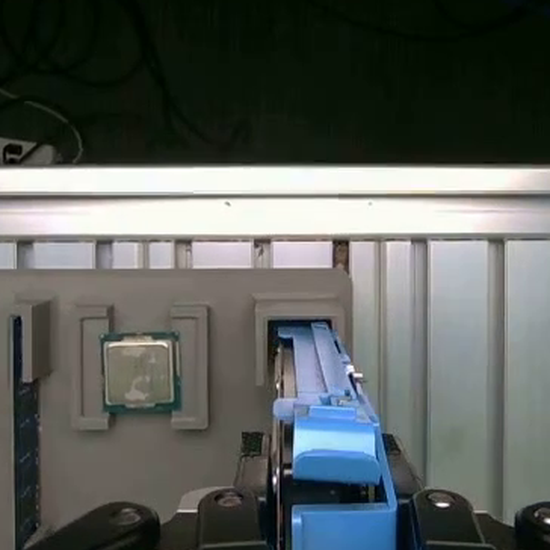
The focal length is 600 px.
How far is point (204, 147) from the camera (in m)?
1.14
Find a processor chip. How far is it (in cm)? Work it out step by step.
Pixel: (141, 380)
Endpoints: (139, 332), (141, 409)
Span in pixels = sqrt((141 - 139)^2 + (409 - 332)^2) = 77 px
True span: about 3.7 cm
Distance from the camera = focal length * true span / span in pixels = 600 * 3.7 / 77 = 28.8 cm
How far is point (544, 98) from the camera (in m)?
1.15
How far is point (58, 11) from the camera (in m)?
1.14
